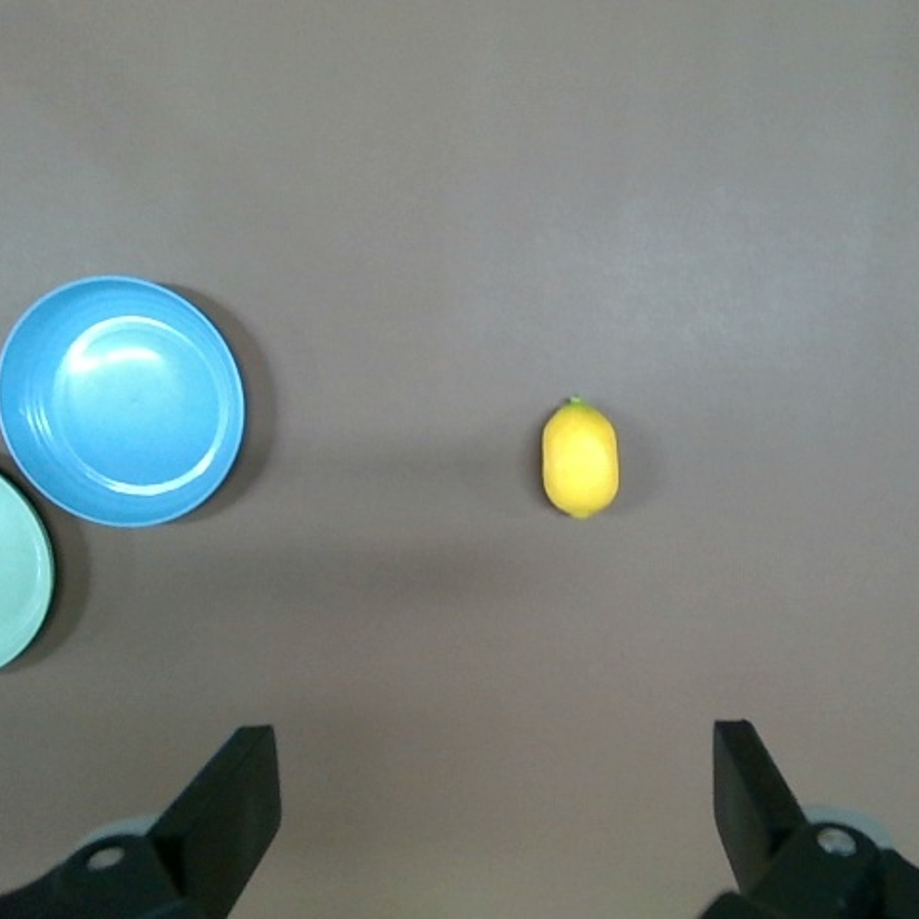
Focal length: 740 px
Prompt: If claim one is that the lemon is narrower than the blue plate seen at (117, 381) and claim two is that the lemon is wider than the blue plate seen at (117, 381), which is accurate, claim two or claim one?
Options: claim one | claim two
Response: claim one

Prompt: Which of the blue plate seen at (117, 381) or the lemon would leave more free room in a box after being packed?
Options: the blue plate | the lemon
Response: the lemon

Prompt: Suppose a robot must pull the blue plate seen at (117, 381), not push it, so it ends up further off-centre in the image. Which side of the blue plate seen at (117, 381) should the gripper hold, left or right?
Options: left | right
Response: left

